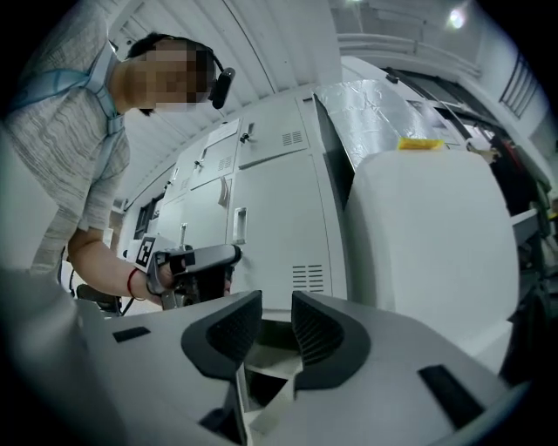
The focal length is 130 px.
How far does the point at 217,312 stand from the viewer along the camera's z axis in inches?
2.67

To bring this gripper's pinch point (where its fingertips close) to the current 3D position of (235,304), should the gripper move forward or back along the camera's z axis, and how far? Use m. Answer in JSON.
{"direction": "back", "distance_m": 0.026}

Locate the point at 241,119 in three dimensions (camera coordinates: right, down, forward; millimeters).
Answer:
(-188, -591, 587)

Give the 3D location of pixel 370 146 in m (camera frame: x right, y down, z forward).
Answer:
(0.302, -0.264, 0.334)

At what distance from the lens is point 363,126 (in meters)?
0.36

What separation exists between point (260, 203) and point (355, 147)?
35.7 centimetres

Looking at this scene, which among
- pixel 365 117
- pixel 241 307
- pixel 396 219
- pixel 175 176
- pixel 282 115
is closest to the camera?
pixel 241 307

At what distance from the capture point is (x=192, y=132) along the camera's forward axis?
1.42 metres

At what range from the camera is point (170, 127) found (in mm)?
1241

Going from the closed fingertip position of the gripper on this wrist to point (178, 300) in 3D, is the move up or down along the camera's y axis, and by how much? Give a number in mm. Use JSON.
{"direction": "down", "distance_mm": 50}

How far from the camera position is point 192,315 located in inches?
2.37

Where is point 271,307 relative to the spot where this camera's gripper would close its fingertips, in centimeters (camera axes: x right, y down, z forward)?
(-0.4, 13.0, 17.4)

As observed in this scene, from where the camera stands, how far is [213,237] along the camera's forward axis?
41.1 centimetres

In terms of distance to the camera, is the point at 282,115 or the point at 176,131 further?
the point at 176,131

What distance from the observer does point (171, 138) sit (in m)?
1.39

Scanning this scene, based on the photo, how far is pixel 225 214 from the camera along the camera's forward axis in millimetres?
418

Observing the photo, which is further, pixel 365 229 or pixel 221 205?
pixel 221 205

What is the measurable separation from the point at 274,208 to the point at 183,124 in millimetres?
2027

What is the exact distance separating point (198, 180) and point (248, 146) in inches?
11.34

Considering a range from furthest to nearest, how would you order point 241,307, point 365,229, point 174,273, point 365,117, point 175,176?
1. point 175,176
2. point 365,117
3. point 365,229
4. point 174,273
5. point 241,307

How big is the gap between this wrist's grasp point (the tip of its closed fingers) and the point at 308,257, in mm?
197

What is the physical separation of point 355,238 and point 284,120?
0.52m

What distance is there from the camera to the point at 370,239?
241 millimetres

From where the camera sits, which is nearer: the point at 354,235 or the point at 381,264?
the point at 381,264

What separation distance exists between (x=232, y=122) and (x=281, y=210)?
2.222 feet

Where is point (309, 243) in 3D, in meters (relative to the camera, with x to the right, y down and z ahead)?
(0.076, 0.035, 0.295)

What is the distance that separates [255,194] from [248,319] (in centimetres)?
35.0
